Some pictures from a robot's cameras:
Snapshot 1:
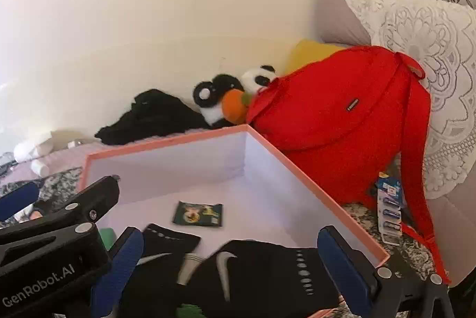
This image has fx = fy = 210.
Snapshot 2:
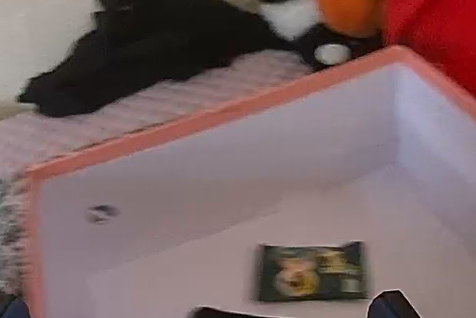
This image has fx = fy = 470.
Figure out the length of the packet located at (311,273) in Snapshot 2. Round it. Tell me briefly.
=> The maximum extent of the packet located at (311,273) in Snapshot 2 is roughly 9 cm.
